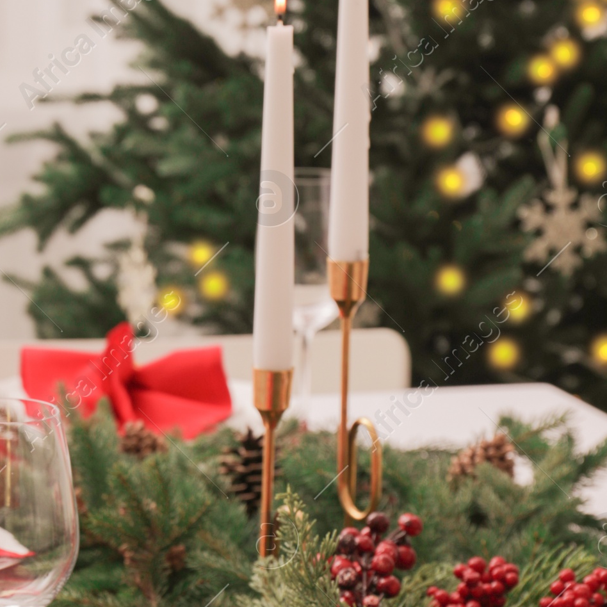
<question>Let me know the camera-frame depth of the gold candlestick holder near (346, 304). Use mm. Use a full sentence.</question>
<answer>From where the picture was taken, the gold candlestick holder near (346, 304) is about 1516 mm away.</answer>
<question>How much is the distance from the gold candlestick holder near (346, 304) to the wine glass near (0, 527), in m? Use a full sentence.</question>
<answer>The vector from the gold candlestick holder near (346, 304) to the wine glass near (0, 527) has a length of 0.368 m.</answer>
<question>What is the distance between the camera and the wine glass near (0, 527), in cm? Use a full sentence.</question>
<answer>The distance from the camera to the wine glass near (0, 527) is 124.4 cm.</answer>
